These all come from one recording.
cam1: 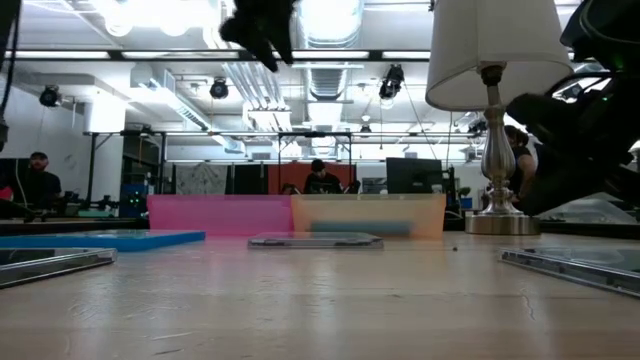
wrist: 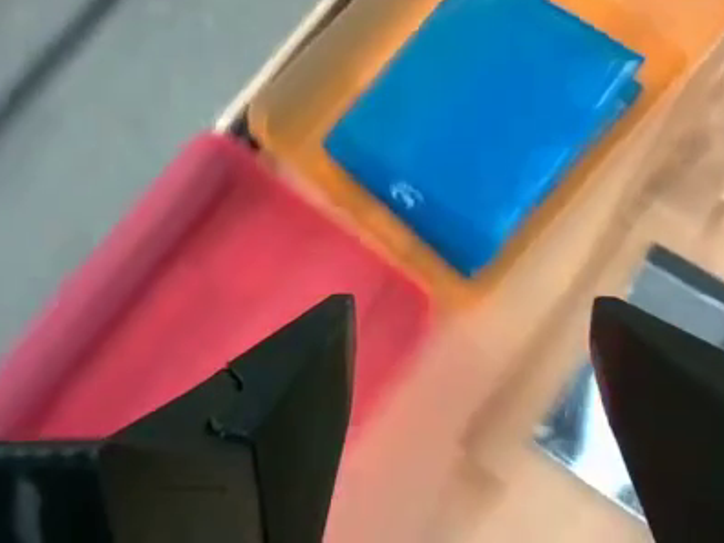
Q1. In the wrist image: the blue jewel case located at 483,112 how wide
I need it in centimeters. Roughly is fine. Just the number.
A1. 18

